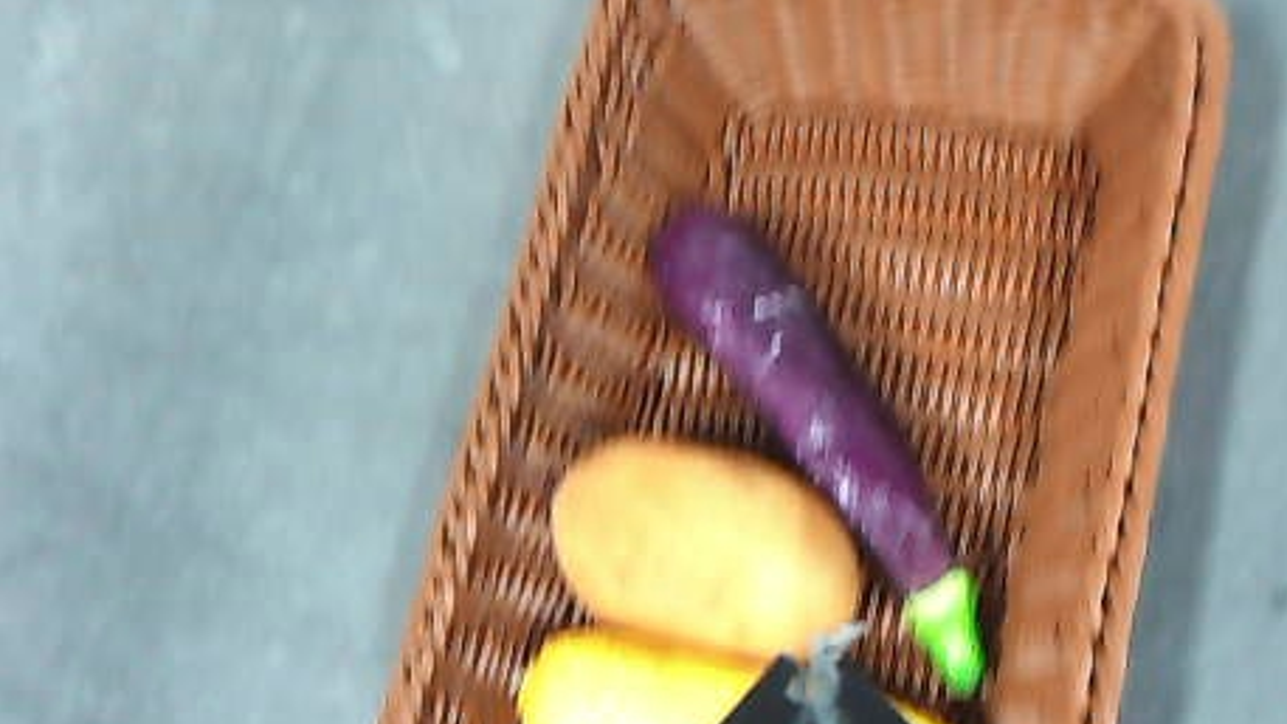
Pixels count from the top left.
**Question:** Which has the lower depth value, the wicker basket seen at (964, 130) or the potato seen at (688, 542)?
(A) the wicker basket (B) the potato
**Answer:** B

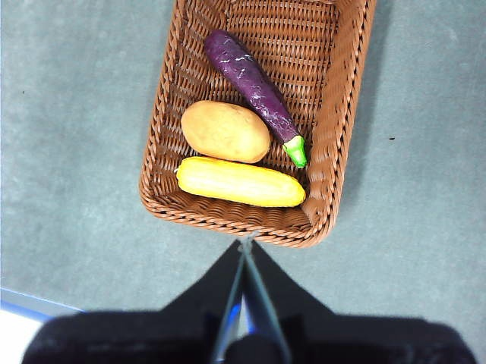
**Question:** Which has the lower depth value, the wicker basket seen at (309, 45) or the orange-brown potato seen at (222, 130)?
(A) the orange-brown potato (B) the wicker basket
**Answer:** A

